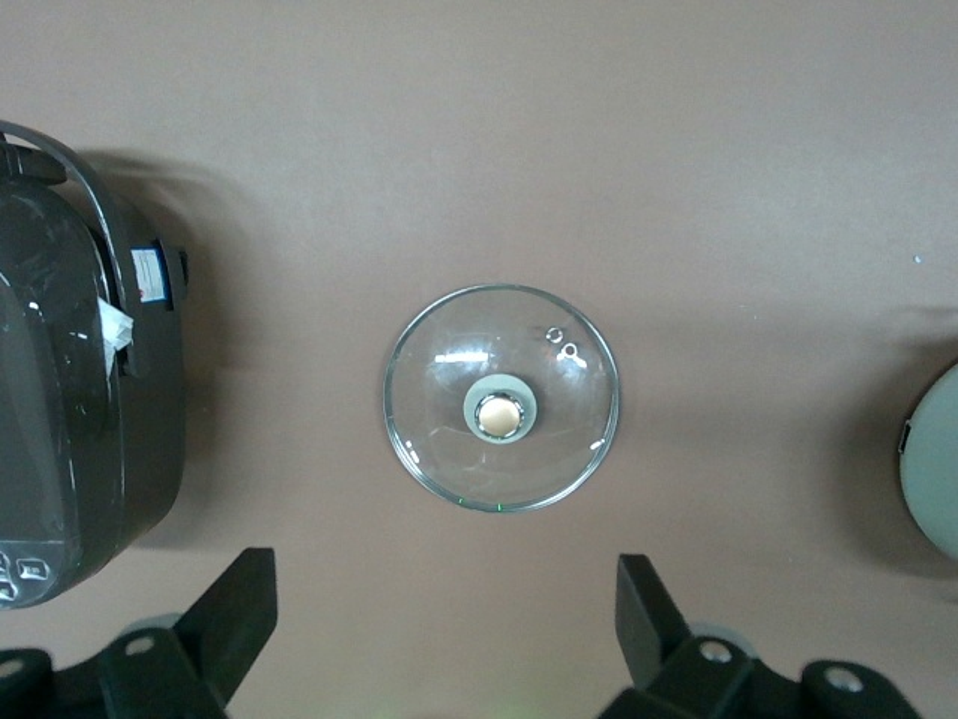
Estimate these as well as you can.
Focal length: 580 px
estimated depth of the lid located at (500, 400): 0.538 metres
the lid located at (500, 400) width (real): 0.237 metres
